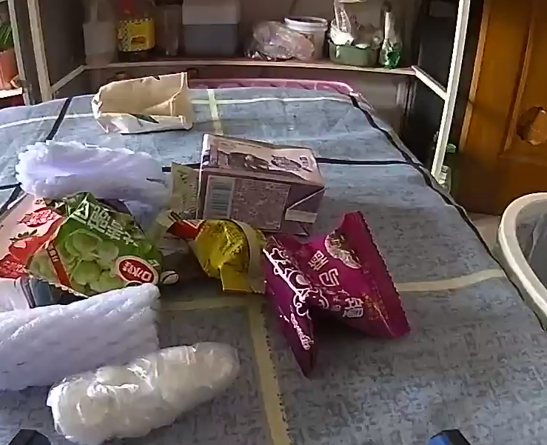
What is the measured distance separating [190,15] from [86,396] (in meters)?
1.25

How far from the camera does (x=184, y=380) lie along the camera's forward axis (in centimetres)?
15.9

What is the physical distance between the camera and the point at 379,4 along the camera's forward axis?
1.20m

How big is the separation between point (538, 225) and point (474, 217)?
3.445 feet

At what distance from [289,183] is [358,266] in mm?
75

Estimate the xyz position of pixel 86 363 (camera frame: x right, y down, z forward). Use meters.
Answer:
(-0.074, 0.054, 0.163)

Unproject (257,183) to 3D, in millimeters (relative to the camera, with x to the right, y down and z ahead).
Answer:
(-9, -22, 255)

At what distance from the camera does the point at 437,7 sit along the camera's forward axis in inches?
49.01

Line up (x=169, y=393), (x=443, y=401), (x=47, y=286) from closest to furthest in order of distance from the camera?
(x=169, y=393), (x=443, y=401), (x=47, y=286)

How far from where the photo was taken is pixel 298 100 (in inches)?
19.66

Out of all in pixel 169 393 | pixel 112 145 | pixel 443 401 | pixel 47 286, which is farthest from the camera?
pixel 112 145

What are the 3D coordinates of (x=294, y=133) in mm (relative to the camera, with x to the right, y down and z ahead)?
(20, -83, 420)

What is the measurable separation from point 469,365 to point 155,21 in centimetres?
129.8

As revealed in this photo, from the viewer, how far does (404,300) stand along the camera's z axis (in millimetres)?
235

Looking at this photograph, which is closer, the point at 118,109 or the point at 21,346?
the point at 21,346

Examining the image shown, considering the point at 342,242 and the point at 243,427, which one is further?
the point at 342,242

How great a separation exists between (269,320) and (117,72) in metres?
1.32

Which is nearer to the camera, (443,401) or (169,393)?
(169,393)

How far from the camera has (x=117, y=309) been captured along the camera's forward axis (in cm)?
17.3

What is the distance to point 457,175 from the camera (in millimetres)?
1204

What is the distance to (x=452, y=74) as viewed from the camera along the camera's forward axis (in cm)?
101.5

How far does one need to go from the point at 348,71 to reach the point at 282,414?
1.32 metres

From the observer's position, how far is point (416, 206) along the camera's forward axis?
1.024 ft
